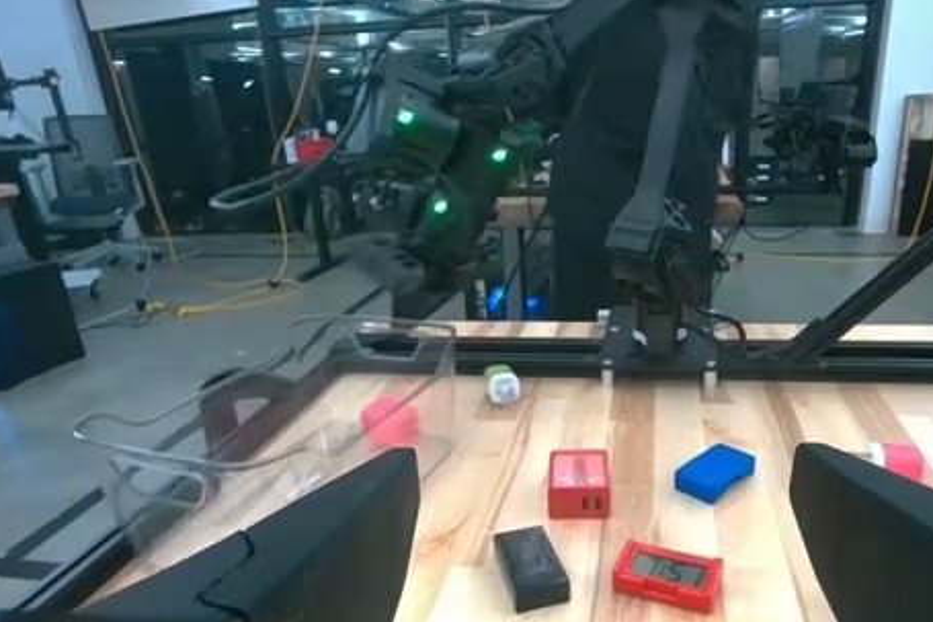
### How close are the fingertips to the digital display at x=679, y=571, distance-wise? Give it in cm.
33.0 cm.

### Is the blue block at x=720, y=467 leftwards compared to the claw? Reply YES or NO.
NO.

### fingertips—the red block at x=579, y=467 distance? Give it in cm.
40.4 cm.

